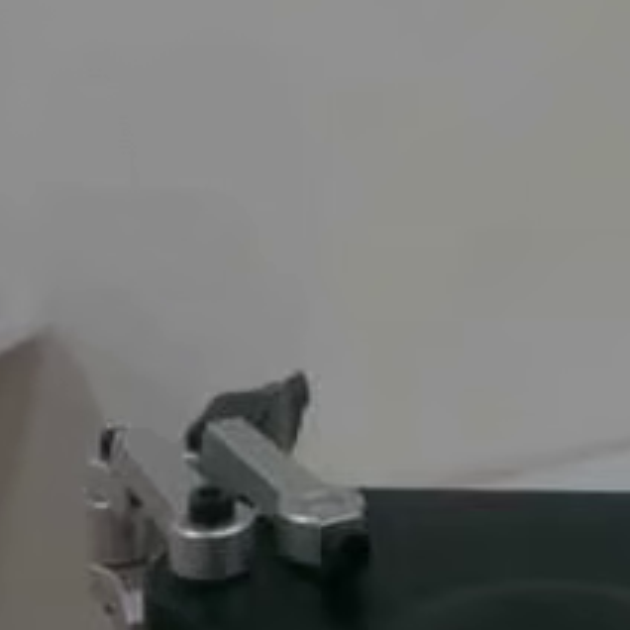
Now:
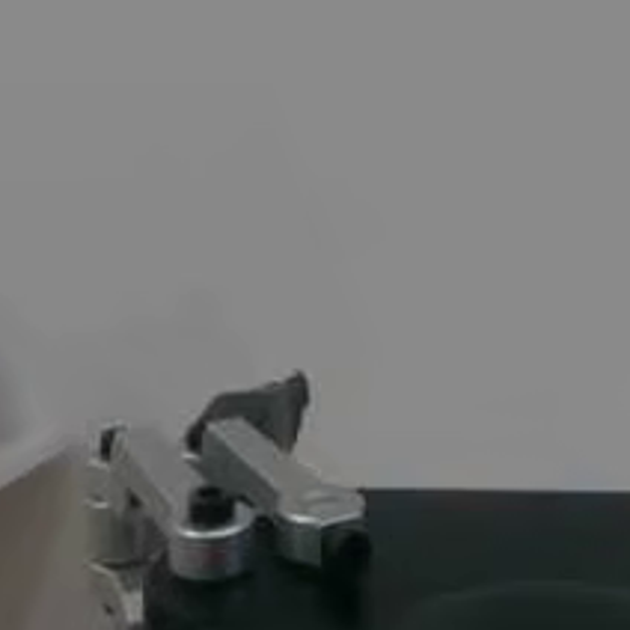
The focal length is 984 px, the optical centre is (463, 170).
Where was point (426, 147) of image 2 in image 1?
[381, 36]
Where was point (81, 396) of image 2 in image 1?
[55, 282]
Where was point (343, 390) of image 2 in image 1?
[305, 270]
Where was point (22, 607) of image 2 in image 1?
[5, 478]
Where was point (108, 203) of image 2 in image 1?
[73, 94]
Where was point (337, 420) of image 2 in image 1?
[300, 298]
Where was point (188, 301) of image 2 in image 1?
[154, 187]
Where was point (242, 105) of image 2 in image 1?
out of view
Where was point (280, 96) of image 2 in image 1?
out of view
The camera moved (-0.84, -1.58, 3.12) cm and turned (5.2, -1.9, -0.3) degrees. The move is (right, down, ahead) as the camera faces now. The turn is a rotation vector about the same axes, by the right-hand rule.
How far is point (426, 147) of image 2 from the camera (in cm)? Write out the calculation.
In image 1: (381, 36)
Lens distortion: small
Without the rotation = (381, 36) rotated by (-5.2, 1.9, 0.3) degrees = (415, 126)
Shift in y = 126 − 147 = -21 px
Pixels from centre = 126 − 170 = -44 px
Depth = (focal length × move down − pixels from centre × move ahead) ÷ shift = (984 × (-1.58) − (-44) × 3.12) ÷ (-21) = (-1554.72 − (-137.28)) ÷ (-21) = -1417.44 ÷ (-21) = 67.5 cm
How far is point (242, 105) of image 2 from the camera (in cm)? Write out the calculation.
In image 1: out of view, so can't triangulate
Estimated depth ≈ 68.0 cm
